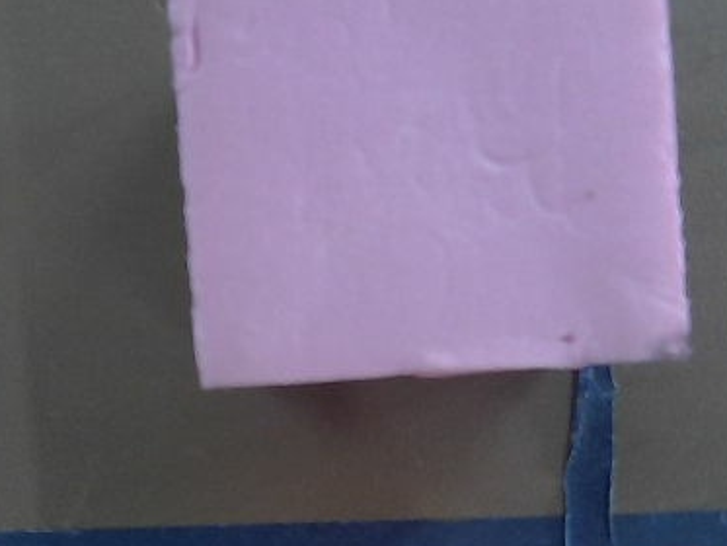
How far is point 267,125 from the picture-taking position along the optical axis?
11.4cm

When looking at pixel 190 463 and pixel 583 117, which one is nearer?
pixel 583 117

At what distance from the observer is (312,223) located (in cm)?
11.3

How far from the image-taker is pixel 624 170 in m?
0.116

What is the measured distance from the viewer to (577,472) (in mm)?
171

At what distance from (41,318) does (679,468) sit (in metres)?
0.124

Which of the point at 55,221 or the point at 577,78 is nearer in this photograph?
the point at 577,78

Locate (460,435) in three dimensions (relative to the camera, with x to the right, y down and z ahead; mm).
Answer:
(19, 31, 171)

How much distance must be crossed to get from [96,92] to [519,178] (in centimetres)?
9.2

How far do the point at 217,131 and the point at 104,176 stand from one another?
2.55 inches

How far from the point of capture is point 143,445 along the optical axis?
0.549ft

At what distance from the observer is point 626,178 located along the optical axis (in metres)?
0.116

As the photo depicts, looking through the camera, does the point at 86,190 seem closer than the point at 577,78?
No

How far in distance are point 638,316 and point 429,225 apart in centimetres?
2.8

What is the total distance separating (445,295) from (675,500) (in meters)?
0.087

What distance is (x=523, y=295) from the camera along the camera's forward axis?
0.114m

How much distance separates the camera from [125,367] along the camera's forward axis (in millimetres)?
168

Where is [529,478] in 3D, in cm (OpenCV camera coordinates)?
(3.2, 3.9, 17.1)

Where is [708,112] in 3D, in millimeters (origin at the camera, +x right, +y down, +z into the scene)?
(65, -30, 179)

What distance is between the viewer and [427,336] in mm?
113
